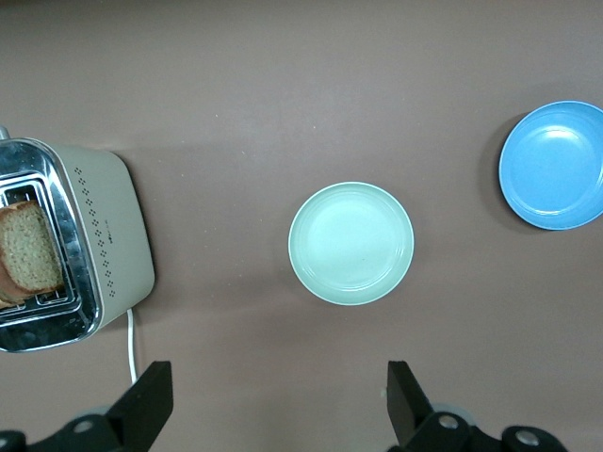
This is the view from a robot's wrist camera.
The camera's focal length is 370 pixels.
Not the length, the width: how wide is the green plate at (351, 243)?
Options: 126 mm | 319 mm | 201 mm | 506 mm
201 mm
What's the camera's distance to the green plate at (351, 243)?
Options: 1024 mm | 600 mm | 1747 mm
600 mm
